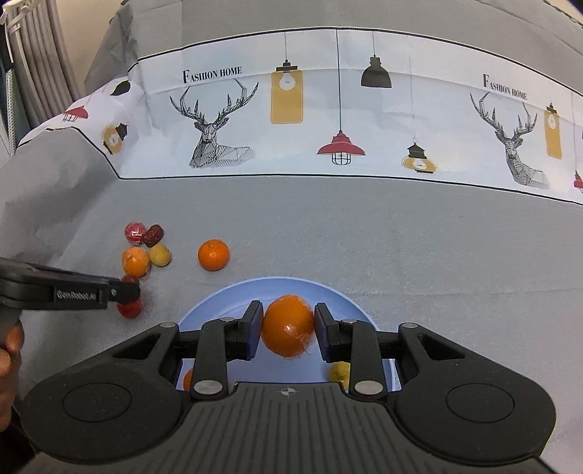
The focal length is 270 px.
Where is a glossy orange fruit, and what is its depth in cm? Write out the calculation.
Position in the image: (288, 319)
Opposite edges: (264, 316), (311, 334)
Size in the image = sqrt((311 - 264)^2 + (334 - 316)^2) = 50 px
Physical size ≈ 2.6 cm
Distance from the camera = focal length * physical size / size in the image = 270 * 2.6 / 50 = 14.0 cm
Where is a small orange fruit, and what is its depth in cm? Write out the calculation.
Position in the image: (213, 252)
Opposite edges: (213, 239), (213, 270)
Size in the image = 270 - 239 = 31 px
Physical size ≈ 3.6 cm
Distance from the camera = focal length * physical size / size in the image = 270 * 3.6 / 31 = 31.4 cm
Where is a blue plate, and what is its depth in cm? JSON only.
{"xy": [231, 300], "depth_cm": 26.0}
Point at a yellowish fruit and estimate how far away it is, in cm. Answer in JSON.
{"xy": [160, 257], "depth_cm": 30.7}
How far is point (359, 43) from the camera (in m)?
0.39
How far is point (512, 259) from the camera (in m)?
0.27
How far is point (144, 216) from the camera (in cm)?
38.6
